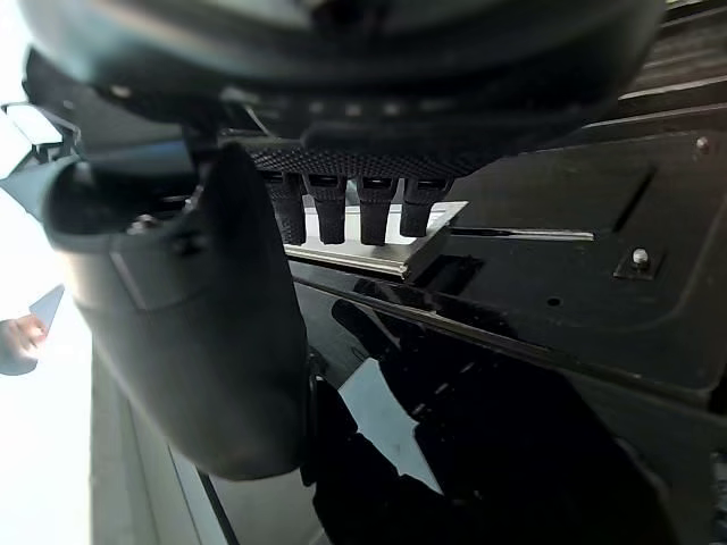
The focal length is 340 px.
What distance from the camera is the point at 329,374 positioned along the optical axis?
12.2 centimetres

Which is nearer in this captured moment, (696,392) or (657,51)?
(696,392)

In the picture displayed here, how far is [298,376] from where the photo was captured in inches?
2.86

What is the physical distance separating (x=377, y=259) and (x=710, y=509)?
11.8cm

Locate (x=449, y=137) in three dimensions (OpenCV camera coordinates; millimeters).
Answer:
(14, -24, 59)

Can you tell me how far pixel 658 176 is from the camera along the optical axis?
13.4 centimetres

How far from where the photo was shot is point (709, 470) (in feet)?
0.231

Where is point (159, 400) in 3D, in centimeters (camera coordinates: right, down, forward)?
(-3.9, 2.3, 6.4)

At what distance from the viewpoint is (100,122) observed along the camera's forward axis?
0.154ft

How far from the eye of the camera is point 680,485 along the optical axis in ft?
0.239

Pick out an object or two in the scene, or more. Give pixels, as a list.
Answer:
- glossy black panel (545, 342)

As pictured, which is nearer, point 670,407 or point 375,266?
point 670,407

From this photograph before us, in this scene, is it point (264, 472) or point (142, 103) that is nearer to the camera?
point (142, 103)

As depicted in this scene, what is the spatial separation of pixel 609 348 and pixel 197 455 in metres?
0.115

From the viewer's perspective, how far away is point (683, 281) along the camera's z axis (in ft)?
0.353

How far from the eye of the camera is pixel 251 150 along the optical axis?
6.9 centimetres

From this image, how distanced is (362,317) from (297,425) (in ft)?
0.205

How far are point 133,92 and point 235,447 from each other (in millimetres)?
66
